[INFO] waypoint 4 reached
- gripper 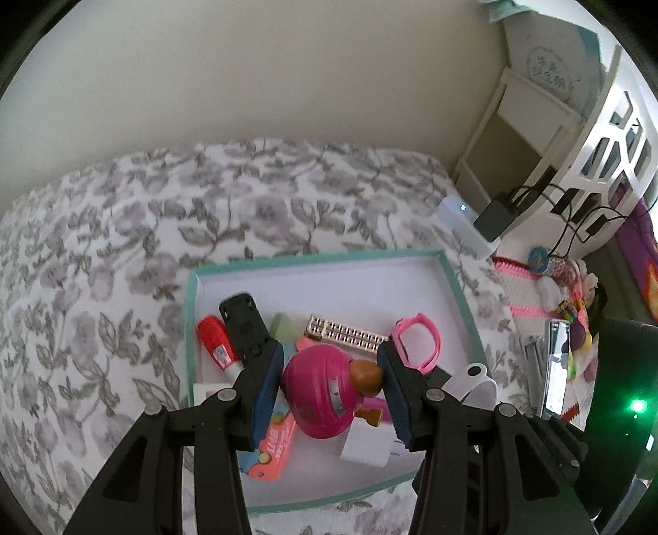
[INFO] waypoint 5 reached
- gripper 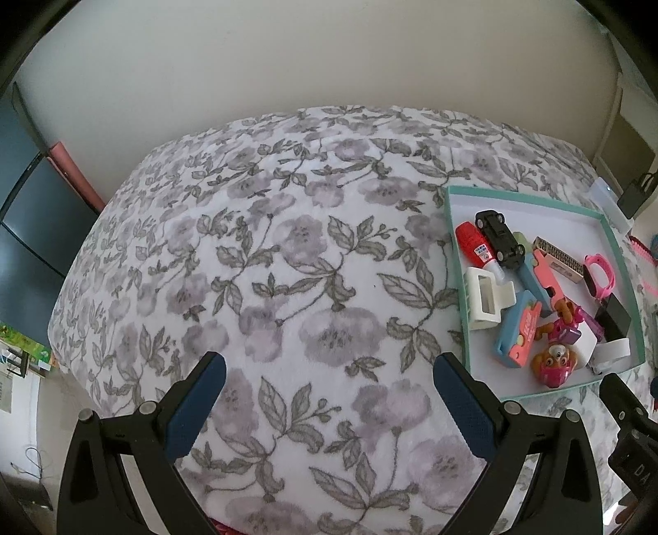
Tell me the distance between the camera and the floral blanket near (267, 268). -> 28.5 cm
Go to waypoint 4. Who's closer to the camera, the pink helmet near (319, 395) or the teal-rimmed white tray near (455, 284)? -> The pink helmet
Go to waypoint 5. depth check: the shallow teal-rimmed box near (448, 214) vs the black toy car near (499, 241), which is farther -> The shallow teal-rimmed box
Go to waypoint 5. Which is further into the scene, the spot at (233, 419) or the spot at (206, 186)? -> The spot at (206, 186)
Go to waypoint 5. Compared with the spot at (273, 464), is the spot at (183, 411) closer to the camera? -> Yes
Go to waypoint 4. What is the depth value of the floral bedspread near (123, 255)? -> 25.3 cm
